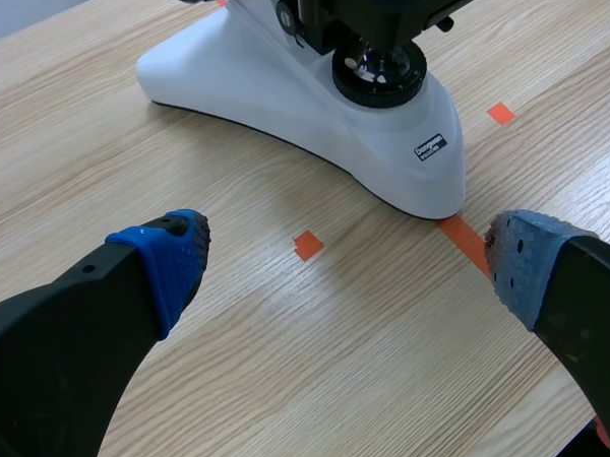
> Report the depth value at the point at (484,354).
About 26.2 centimeters
> For this image, is the camera closer to the point at (171,4) or not, when compared with the point at (449,271)?
Nope
> Going by depth from the camera, is the point at (188,35) the nearer one relative to the point at (108,449)?
Nope
> Range to the point at (318,330)?
About 27.6 centimeters
> For the log: distance between the point at (439,292) and the point at (449,271)?
About 1.9 centimeters
> Distance, the point at (108,449) to the point at (188,35)?
About 31.9 centimeters
> how far is it the point at (318,330) to the point at (484,354)
About 11.2 centimeters
> In this picture, how far from the camera is the point at (439,292)?
About 28.3 centimeters
